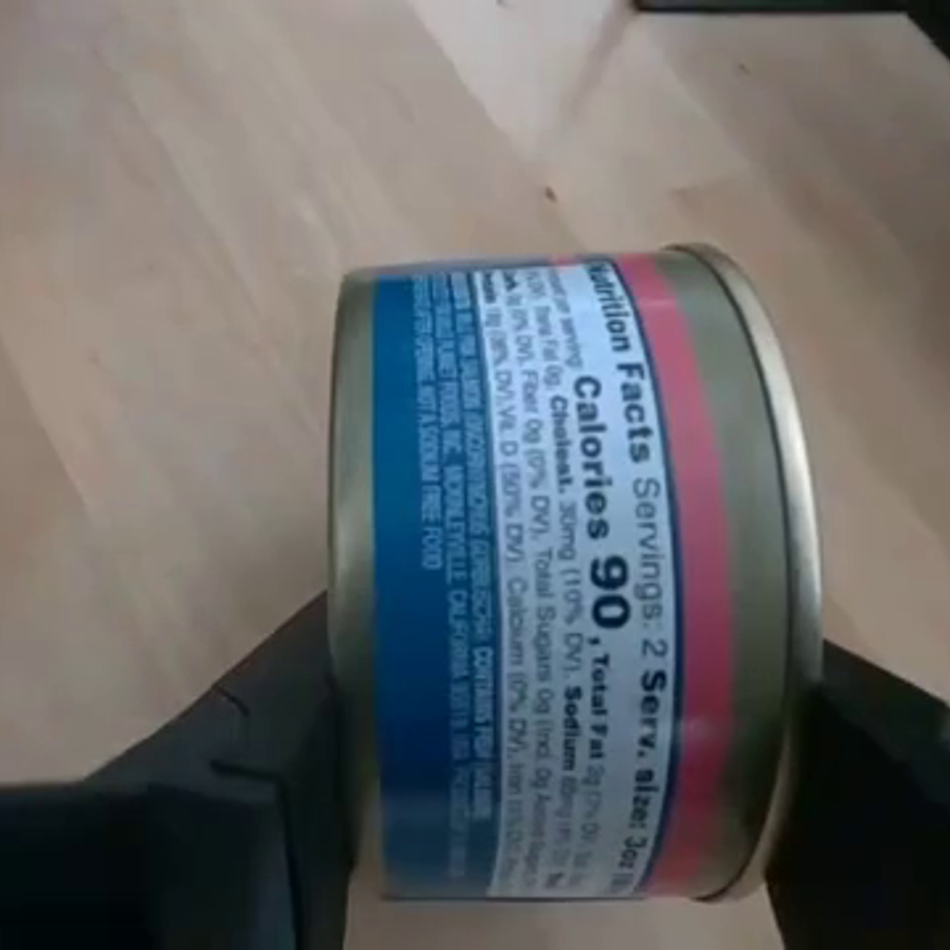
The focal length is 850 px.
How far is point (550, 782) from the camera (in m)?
0.08
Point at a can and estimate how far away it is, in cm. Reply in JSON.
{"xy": [576, 589], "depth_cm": 7.7}
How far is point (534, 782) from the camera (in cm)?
7.9
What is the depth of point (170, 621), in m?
0.14
